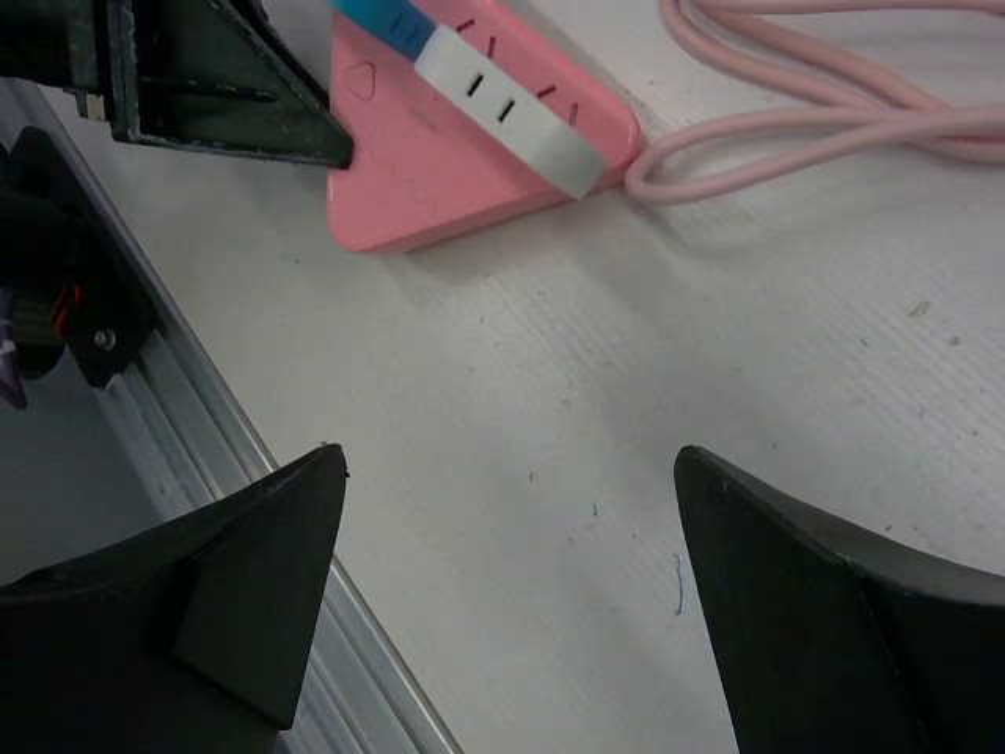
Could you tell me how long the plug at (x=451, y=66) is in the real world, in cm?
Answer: 7
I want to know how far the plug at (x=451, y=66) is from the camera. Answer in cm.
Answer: 20
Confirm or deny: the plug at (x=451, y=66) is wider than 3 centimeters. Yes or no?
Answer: No
